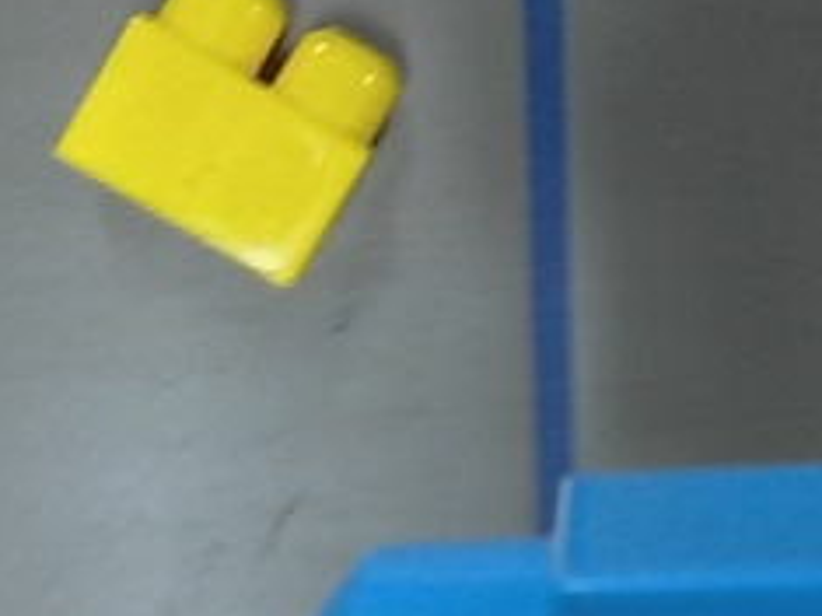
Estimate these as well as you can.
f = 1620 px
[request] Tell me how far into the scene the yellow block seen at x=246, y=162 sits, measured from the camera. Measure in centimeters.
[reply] Approximately 37.7 cm.
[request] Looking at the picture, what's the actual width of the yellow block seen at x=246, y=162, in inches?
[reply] About 2.5 in across.
